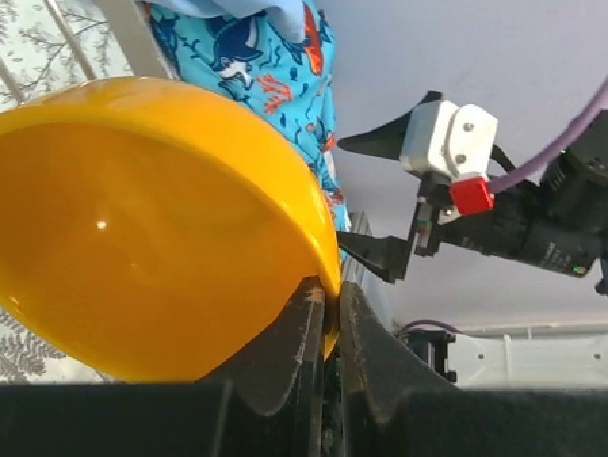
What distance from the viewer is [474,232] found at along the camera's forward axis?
1.192 ft

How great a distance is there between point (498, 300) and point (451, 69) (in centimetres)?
44.9

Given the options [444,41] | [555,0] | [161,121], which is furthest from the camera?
[444,41]

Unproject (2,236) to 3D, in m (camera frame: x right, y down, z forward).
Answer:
(-0.088, 0.002, 0.159)

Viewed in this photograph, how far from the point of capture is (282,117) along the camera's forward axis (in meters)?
0.481

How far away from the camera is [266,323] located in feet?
0.587

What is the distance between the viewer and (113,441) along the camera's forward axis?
0.106ft

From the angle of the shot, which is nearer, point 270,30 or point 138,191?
point 138,191

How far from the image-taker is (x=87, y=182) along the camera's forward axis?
17.2 centimetres

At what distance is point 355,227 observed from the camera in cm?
83.9

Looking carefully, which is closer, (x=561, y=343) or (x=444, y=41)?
(x=561, y=343)

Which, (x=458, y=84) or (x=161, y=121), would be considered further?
(x=458, y=84)

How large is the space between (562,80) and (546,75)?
0.073 feet

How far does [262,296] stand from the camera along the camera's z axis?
0.594ft

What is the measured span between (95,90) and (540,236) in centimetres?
30.9

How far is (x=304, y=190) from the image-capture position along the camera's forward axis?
133 millimetres

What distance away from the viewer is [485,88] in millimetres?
695

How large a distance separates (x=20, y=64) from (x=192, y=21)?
0.152 m

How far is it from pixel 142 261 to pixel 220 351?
0.137ft

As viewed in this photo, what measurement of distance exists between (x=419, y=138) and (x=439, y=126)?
1.3 centimetres

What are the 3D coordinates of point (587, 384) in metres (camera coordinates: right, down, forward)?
(0.282, 0.155, 0.509)

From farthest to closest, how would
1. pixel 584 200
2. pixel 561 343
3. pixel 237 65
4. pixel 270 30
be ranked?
pixel 561 343 → pixel 270 30 → pixel 237 65 → pixel 584 200

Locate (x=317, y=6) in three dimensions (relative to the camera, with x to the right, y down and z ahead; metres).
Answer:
(0.018, -0.283, 0.673)
